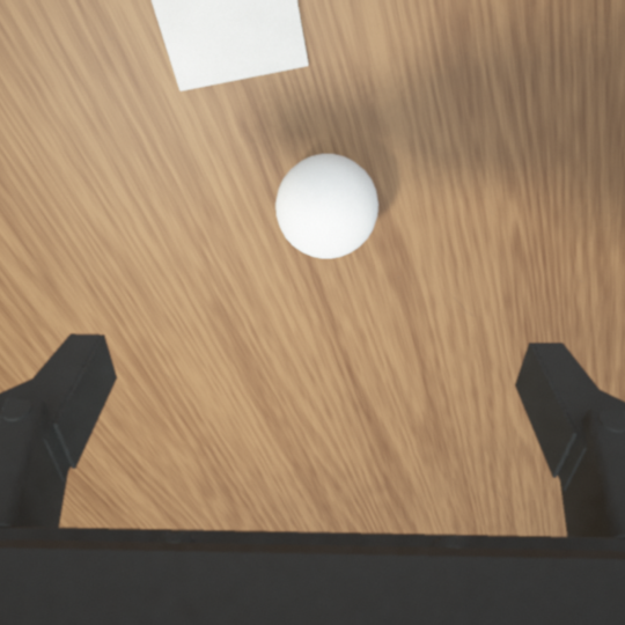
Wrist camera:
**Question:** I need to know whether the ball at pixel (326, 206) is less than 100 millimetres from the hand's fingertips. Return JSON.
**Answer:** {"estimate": true}

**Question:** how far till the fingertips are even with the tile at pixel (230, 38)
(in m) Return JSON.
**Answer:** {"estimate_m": 0.122}

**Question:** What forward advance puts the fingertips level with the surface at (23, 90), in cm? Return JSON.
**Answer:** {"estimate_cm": 12.4}

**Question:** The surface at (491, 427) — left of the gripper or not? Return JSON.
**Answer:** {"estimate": false}

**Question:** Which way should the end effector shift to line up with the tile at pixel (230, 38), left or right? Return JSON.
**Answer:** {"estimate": "left"}

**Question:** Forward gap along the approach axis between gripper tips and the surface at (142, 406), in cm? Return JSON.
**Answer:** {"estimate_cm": 12.1}

